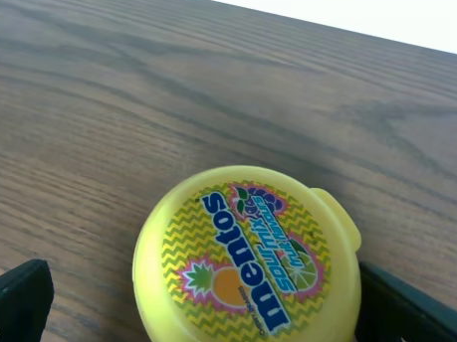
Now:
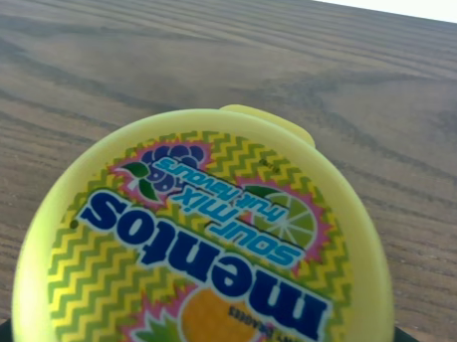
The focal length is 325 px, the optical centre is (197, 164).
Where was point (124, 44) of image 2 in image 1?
[225, 65]
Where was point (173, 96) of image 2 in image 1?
[267, 112]
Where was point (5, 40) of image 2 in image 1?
[130, 55]
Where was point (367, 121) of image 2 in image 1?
[431, 147]
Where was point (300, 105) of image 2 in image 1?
[372, 129]
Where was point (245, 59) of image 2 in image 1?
[325, 86]
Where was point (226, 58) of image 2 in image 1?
[309, 83]
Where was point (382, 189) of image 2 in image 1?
[442, 204]
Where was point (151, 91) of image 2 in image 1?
[249, 106]
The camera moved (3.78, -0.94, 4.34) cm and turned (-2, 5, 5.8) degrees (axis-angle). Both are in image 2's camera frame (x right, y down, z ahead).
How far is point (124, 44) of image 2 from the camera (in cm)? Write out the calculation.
Match in image 1: (225, 65)
Lens distortion: small
With the camera's turn undone = (225, 65) rotated by (2, -5, -5.8) degrees = (186, 52)
Shift in x = 186 - 124 = 62 px
Pixels from centre = 186 - 197 = -11 px
Depth = (focal length · move right - pixels from centre · move ahead) / shift = (325 · 3.78 - (-11) · 4.34) / 62 = (1228.5 - (-47.74)) / 62 = 1276.24 / 62 = 20.6 cm
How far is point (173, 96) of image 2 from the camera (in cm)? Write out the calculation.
Match in image 1: (267, 112)
Lens distortion: small
With the camera's turn undone = (267, 112) rotated by (2, -5, -5.8) degrees = (232, 96)
Shift in x = 232 - 173 = 59 px
Pixels from centre = 232 - 197 = 35 px
Depth = (focal length · move right - pixels from centre · move ahead) / shift = (325 · 3.78 - 35 · 4.34) / 59 = (1228.5 - 151.9) / 59 = 1076.6 / 59 = 18.2 cm
